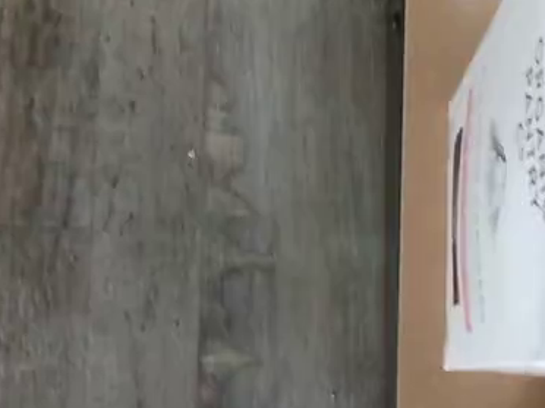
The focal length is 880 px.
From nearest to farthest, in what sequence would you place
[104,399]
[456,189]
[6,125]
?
[456,189] → [104,399] → [6,125]

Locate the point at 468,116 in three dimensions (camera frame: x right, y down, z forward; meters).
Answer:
(0.074, -0.033, 0.332)

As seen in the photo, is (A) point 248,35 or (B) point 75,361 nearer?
(B) point 75,361

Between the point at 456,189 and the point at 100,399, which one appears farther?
the point at 100,399

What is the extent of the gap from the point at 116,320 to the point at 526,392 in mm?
204

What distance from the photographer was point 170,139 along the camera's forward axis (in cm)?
46.5

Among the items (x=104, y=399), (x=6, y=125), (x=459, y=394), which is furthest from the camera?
(x=6, y=125)

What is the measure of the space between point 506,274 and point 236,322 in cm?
21.2

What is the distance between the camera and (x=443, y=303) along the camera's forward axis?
0.375m

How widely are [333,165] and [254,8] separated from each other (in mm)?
94

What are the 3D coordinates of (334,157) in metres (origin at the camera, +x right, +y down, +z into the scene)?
(0.033, -0.025, 0.464)

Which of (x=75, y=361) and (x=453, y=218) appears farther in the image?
(x=75, y=361)

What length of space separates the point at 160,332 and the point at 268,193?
90mm

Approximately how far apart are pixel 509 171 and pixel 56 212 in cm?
26.9

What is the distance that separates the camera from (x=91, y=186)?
0.460m

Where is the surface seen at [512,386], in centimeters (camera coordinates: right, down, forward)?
(10.3, 7.8, 36.8)

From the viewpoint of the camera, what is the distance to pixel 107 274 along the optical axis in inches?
17.75

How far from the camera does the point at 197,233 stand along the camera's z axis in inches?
17.93

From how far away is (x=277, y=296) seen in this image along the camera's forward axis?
449 millimetres

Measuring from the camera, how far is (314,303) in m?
0.448

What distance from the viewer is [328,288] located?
1.476 ft

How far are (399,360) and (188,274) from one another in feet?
0.418

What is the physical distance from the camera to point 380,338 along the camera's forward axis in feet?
1.459
